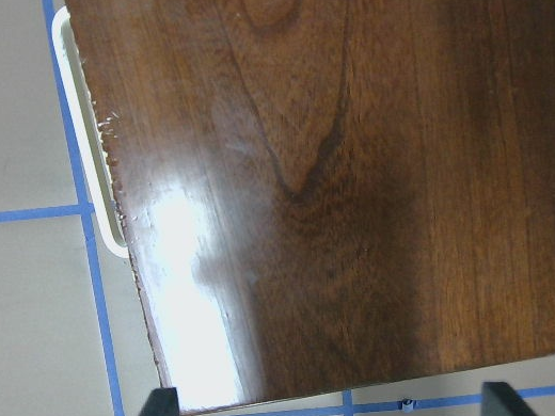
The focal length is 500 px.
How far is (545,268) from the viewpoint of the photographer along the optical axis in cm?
26.7

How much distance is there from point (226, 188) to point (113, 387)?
0.388 meters

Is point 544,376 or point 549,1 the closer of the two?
point 549,1

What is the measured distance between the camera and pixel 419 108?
0.837ft

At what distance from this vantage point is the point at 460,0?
0.804ft

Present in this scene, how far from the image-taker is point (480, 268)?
0.268 meters

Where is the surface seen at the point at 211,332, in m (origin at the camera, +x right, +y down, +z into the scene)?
(-0.036, 0.069, 0.277)

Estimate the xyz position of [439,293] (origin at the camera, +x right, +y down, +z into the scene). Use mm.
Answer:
(89, 47, 271)

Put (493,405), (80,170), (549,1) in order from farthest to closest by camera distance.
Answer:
(80,170) → (549,1) → (493,405)

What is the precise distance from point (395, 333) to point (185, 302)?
118mm

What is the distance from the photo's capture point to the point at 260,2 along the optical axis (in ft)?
0.812

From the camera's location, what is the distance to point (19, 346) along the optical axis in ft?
1.792

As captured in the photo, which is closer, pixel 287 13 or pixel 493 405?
pixel 493 405

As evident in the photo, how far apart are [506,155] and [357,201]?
82mm

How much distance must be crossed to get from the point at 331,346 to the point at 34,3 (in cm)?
41.6

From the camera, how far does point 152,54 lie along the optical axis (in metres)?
0.253

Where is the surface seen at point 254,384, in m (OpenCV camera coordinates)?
(-0.013, 0.100, 0.282)

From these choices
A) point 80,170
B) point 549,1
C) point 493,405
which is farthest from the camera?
point 80,170

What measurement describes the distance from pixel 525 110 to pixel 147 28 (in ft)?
0.643

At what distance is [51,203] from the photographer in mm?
509

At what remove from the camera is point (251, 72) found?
25.4 cm

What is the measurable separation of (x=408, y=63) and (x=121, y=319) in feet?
1.353

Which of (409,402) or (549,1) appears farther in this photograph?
(409,402)
